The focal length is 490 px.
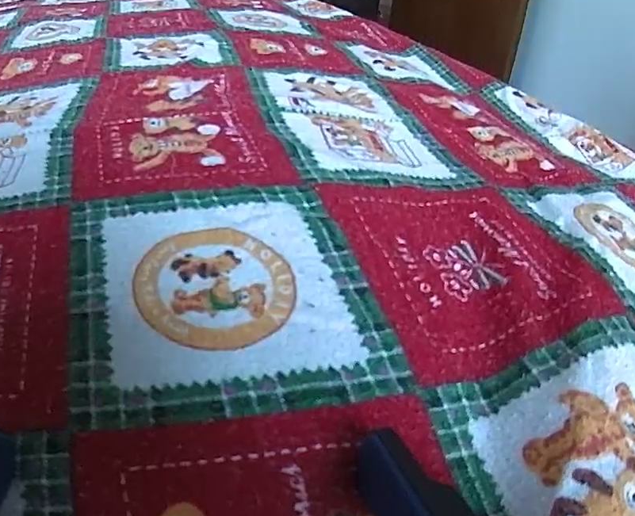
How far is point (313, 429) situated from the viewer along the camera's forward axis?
0.12 m

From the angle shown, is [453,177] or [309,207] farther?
[453,177]

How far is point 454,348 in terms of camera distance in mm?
149

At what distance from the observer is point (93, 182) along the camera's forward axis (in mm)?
180

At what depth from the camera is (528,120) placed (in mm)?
330

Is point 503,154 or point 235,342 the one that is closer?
point 235,342

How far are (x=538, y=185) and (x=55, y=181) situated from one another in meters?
0.23

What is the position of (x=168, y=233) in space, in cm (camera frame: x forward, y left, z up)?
(16.4, 5.2, 0.9)

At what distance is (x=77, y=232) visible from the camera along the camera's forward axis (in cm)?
15.7

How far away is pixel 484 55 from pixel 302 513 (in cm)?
224.6

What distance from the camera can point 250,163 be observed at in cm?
20.8

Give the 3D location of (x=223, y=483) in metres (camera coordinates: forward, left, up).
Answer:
(0.102, 0.020, -0.052)

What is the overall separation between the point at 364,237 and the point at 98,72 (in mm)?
217

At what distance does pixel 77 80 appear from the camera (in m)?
0.27

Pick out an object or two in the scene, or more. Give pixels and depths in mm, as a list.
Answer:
- bedspread (235,143): 221 mm

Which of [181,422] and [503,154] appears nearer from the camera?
[181,422]

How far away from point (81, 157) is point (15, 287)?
84 mm

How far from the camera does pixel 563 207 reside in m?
0.22
